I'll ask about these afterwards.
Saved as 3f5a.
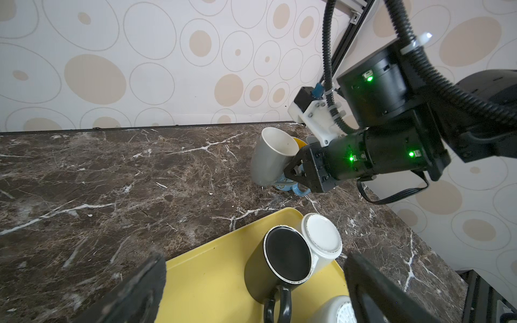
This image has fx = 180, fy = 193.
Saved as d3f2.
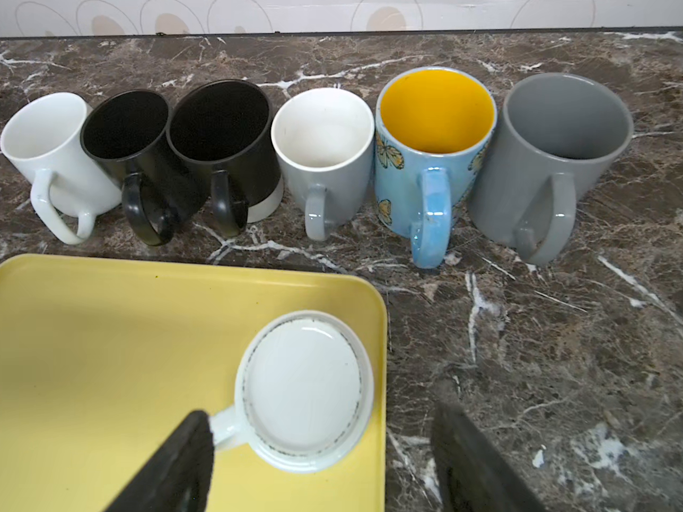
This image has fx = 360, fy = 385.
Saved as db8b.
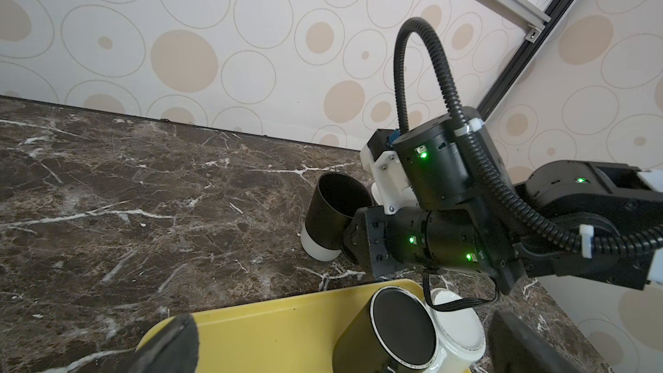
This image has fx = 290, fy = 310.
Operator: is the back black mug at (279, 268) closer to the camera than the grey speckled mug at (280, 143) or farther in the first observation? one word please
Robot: closer
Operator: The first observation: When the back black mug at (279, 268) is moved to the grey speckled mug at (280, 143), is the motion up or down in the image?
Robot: up
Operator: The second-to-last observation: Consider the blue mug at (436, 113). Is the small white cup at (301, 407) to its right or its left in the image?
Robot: left
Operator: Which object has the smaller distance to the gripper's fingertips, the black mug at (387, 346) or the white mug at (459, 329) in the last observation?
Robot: the black mug
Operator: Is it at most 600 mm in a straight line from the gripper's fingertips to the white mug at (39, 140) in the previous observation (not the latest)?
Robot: yes
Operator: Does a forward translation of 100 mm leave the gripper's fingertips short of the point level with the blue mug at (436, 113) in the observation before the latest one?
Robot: yes
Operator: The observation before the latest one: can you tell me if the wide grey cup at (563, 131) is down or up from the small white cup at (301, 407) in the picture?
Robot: up
